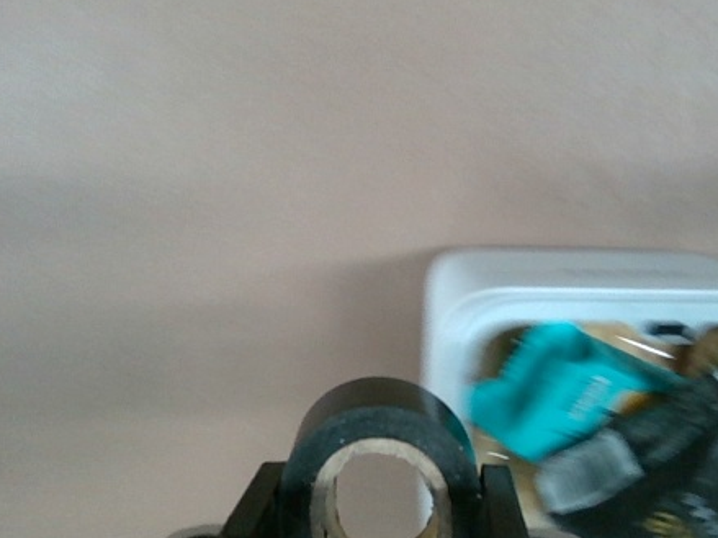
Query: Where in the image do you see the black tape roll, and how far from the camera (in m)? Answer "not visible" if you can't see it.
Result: (372, 403), 0.141 meters
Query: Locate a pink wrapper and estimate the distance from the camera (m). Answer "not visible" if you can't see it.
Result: not visible
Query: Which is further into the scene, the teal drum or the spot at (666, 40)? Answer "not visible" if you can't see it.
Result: not visible
